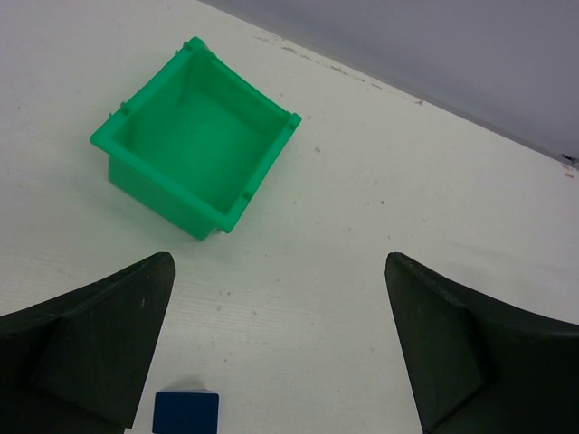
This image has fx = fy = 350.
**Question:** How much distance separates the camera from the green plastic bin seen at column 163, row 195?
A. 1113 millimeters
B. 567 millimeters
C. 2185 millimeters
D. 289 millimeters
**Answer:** D

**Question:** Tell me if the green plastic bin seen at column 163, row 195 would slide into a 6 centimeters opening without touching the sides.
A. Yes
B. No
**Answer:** B

